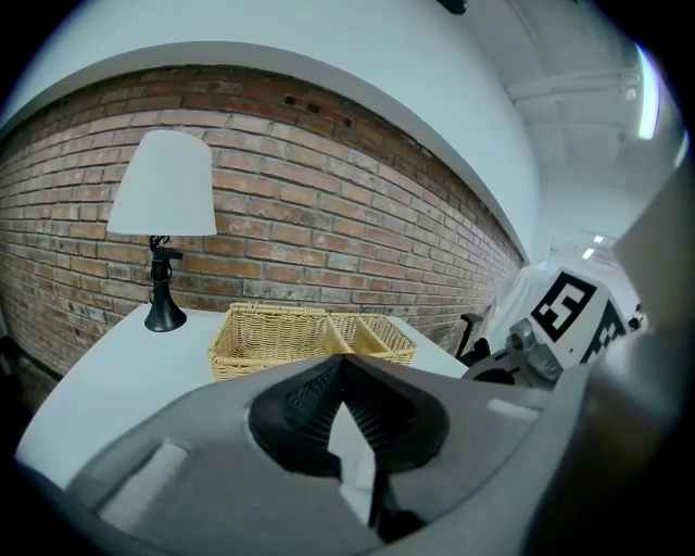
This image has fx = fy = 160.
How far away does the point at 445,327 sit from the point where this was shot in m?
approx. 1.001 metres
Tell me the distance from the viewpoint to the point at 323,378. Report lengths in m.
approx. 0.076 metres
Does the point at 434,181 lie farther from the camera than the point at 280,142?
yes
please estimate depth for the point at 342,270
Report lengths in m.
approx. 0.557 metres
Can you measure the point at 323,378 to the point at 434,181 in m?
approx. 0.840 metres
